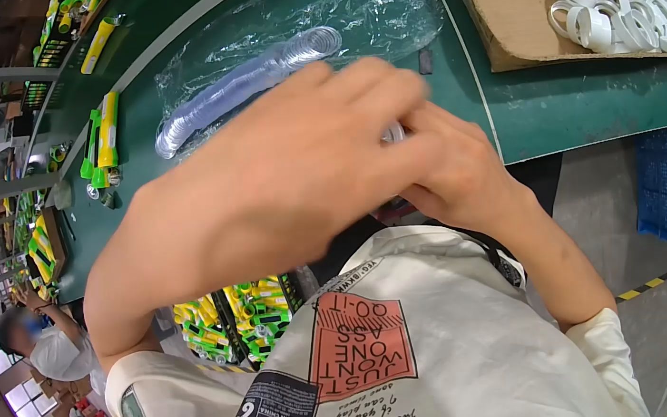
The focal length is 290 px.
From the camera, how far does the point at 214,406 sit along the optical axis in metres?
0.202

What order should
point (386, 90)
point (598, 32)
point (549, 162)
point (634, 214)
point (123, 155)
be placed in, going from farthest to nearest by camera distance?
point (634, 214), point (123, 155), point (549, 162), point (598, 32), point (386, 90)

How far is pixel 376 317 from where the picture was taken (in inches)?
12.39

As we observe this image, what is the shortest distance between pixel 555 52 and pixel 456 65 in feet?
0.430

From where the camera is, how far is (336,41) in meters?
0.337

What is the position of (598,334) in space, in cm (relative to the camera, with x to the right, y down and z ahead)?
(27.4, 13.2, 19.2)

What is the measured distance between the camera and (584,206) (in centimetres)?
85.5

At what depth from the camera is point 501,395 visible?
160 millimetres

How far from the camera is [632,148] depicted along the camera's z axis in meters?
0.691

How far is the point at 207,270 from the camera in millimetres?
107

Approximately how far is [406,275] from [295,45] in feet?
1.104

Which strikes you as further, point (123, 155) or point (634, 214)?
point (634, 214)

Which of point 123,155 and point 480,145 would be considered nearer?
point 480,145

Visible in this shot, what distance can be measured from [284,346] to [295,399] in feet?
0.188

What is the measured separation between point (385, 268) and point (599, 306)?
28.1cm

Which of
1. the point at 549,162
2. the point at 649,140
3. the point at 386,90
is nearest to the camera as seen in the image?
the point at 386,90

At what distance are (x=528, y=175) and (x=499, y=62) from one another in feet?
0.906

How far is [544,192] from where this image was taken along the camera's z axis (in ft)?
1.450

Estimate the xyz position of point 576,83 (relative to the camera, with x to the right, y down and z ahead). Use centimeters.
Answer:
(29.0, -16.5, 24.4)

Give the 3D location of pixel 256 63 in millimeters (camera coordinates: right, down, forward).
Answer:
(-104, -185, 334)

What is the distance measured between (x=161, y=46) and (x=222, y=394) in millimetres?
571

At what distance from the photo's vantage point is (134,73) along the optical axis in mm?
463
